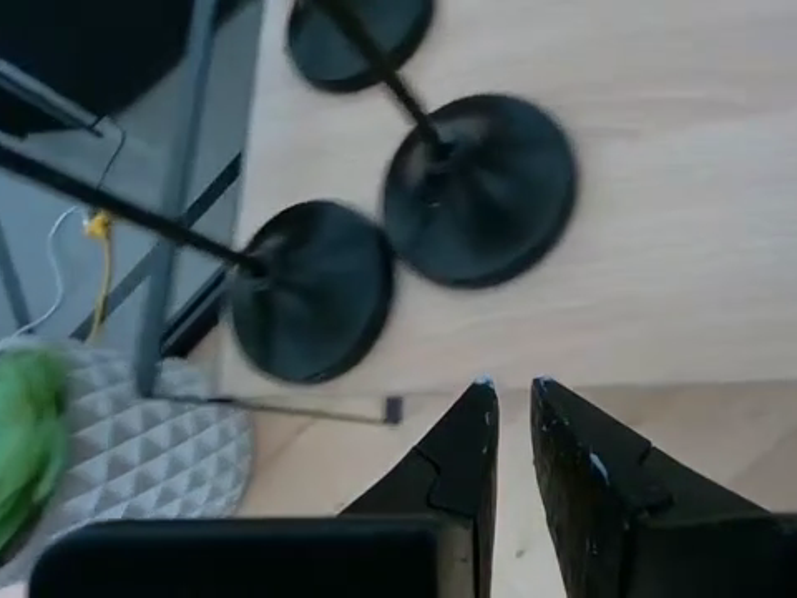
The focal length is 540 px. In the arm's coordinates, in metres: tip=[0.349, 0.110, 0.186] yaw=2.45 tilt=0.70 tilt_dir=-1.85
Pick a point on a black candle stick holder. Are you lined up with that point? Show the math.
Black candle stick holder: pixel (480, 183)
Going straight down, the gripper lands at: (551, 418)
Offset right in the picture ≈ -0.018 m
Offset up in the picture ≈ 0.075 m
Picture right, in the arm's axes = (cos(yaw), sin(yaw)) = (cos(2.45), sin(2.45)) = (-0.770, 0.638)
Picture up, in the arm's axes = (-sin(yaw), cos(yaw)) = (-0.638, -0.770)
Move = offset right · picture right + offset up · picture up = -0.018 · (-0.770, 0.638) + 0.075 · (-0.638, -0.770) = (-0.034, -0.069) m
Target = tip + move = (0.349, 0.110) + (-0.034, -0.069) = (0.315, 0.041) m
Length of the move = √((-0.034)² + (-0.069)²) = 0.077 m
Lined up (within 0.02 m)? 0.077 ≥ 0.02, so no
